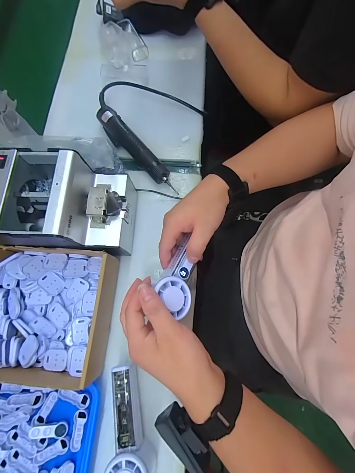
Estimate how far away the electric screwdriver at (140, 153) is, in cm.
45.8
